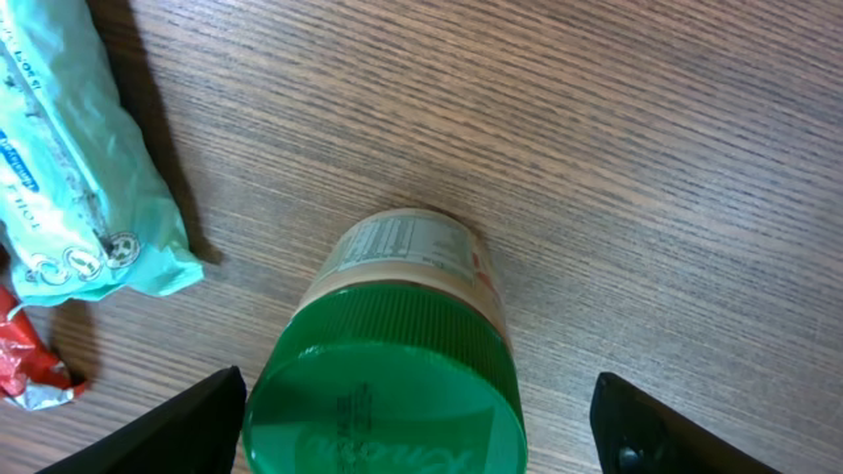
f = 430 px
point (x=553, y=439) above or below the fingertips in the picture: below
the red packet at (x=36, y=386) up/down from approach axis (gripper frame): 7 centimeters down
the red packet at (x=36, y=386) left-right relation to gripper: left
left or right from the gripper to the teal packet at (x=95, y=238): left
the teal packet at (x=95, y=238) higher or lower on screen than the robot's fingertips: higher
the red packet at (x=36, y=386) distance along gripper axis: 7 centimeters
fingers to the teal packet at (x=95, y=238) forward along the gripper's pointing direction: 6 centimeters
